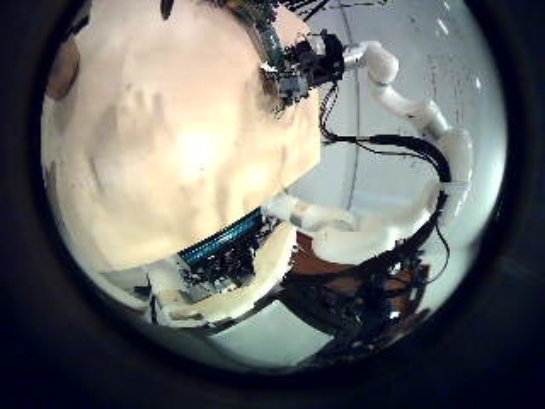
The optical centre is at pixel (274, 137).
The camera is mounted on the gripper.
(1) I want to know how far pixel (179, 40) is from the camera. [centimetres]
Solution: 18 cm
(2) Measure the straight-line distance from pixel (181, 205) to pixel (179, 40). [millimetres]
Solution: 342 mm
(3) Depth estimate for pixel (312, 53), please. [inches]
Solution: 11 in
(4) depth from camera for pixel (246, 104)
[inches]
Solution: 13 in
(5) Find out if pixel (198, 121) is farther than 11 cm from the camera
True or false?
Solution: true
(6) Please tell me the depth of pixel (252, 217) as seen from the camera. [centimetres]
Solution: 42 cm
